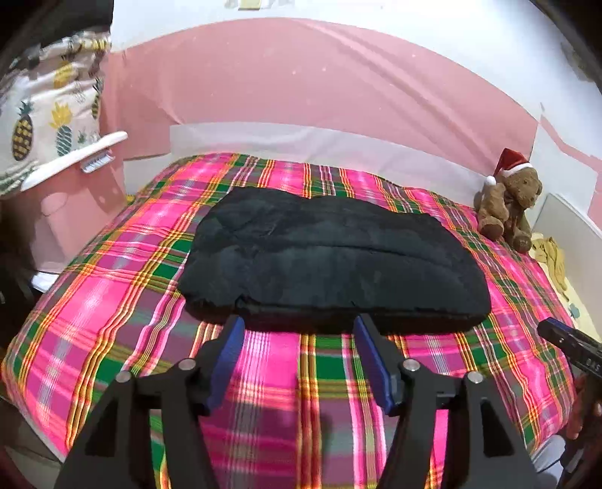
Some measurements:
### ok so pixel (123, 278) and pixel (428, 187), which one is further away from the camera in this shot
pixel (428, 187)

### Compute the depth of pixel (456, 283) in camera coordinates. (Unit: cm) A rough figure will do.
29

### How far away from the viewer does pixel (166, 246) sit (cm)? A rough figure will do.
38

### Checking: how far is pixel (283, 216) from pixel (300, 171) (cm)? A rough figure will do.
49

### Give the depth of pixel (282, 372) relative to the camera. (Unit: cm) A rough figure will do.
25

### Depth of pixel (283, 216) from the viewer (cm)? A rough figure will do.
33

